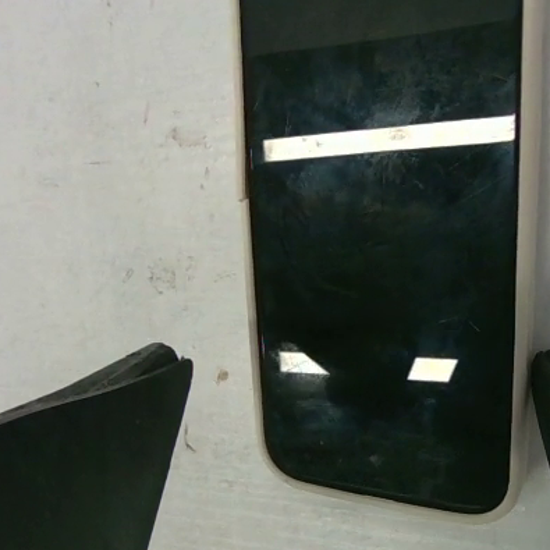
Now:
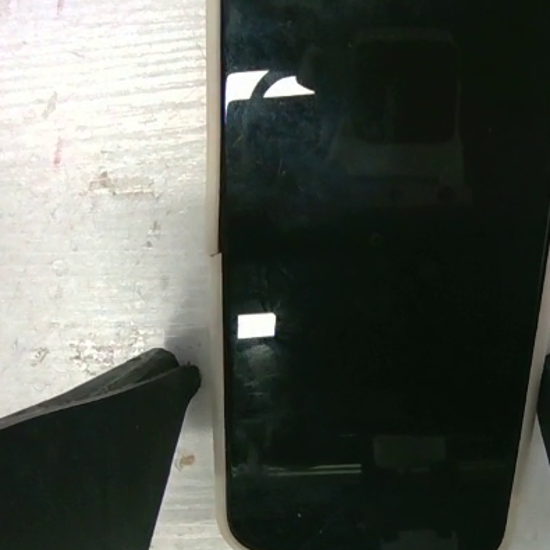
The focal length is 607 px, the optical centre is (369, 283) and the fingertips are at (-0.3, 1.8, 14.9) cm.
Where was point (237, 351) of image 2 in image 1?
[265, 283]
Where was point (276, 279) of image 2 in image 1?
[292, 223]
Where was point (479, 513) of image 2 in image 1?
[480, 460]
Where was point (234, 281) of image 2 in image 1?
[259, 222]
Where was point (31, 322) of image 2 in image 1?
[124, 246]
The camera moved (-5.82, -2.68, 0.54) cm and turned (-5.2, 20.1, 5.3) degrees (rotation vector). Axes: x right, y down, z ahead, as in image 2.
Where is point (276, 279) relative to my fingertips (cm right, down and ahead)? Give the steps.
Match in image 1: (292, 223)
Lens distortion: small
Without the rotation = (292, 223) rotated by (5.2, -20.1, -5.3) degrees = (44, 175)
Disparity in x = 44 − 276 = -232 px
Pixels from centre = 44 − 369 = -325 px
Depth = (focal length × move right − pixels from centre × move ahead) ÷ disparity = (607 × (-5.82) − (-325) × 0.54) ÷ (-232) = (-3532.74 − (-175.5)) ÷ (-232) = -3357.24 ÷ (-232) = 14.5 cm
Right of the camera = (x − centre x) × depth ÷ focal length = (276 − 369) × 14.5 ÷ 607 = -2.2 cm
Down from the camera = (y − centre y) × depth ÷ focal length = (279 − 283) × 14.5 ÷ 607 = -0.1 cm
Offset = (right, down, depth) − fingertips = (-2.2, -0.1, 14.5) − (-0.3, 1.8, 14.9) = (-1.9, -1.9, -0.4) cm
Between the fingers? maybe
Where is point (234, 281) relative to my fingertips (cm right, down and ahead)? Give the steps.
Match in image 1: (259, 222)
Lens distortion: small
Without the rotation = (259, 222) rotated by (5.2, -20.1, -5.3) degrees = (1, 175)
Disparity in x = 1 − 234 = -233 px
Pixels from centre = 1 − 369 = -368 px
Depth = (focal length × move right − pixels from centre × move ahead) ÷ disparity = (607 × (-5.82) − (-368) × 0.54) ÷ (-233) = (-3532.74 − (-198.72)) ÷ (-233) = -3334.02 ÷ (-233) = 14.3 cm
Right of the camera = (x − centre x) × depth ÷ focal length = (234 − 369) × 14.3 ÷ 607 = -3.2 cm
Down from the camera = (y − centre y) × depth ÷ focal length = (281 − 283) × 14.3 ÷ 607 = 0.0 cm
Offset = (right, down, depth) − fingertips = (-3.2, 0.0, 14.3) − (-0.3, 1.8, 14.9) = (-2.9, -1.8, -0.6) cm
Between the fingers? maybe
